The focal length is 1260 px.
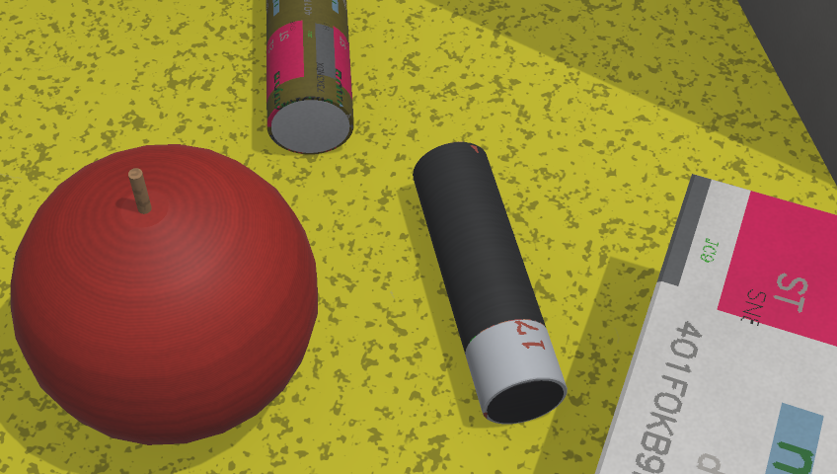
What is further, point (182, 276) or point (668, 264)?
point (668, 264)

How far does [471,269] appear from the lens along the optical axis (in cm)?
27.2

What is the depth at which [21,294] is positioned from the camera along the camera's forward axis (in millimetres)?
237

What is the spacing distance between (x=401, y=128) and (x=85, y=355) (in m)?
0.117

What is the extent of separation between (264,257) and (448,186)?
6.3 cm

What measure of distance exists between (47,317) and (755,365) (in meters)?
0.130

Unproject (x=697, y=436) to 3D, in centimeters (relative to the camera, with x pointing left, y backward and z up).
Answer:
(-5.0, -22.5, -3.6)

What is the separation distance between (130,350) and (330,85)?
0.098 metres

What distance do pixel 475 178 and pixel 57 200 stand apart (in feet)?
0.308

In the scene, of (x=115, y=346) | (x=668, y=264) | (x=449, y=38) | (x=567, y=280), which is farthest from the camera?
(x=449, y=38)

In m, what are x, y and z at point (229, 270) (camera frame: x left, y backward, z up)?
(0.034, -0.231, -0.006)

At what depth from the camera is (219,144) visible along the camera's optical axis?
31.5cm

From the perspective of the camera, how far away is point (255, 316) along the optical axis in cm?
23.3

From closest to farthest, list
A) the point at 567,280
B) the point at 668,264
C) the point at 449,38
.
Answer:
the point at 668,264
the point at 567,280
the point at 449,38

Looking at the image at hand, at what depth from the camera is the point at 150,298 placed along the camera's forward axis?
226 millimetres

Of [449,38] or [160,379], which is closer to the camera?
[160,379]

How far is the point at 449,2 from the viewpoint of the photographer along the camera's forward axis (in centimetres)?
34.6

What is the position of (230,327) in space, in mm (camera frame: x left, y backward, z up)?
(34, -230, -16)

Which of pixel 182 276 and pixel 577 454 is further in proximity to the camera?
pixel 577 454

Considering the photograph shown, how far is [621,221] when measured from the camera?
0.302 meters

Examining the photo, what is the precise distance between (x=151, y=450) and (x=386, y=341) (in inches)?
2.20

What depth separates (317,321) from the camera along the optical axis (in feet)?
0.933

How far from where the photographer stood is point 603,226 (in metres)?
0.301
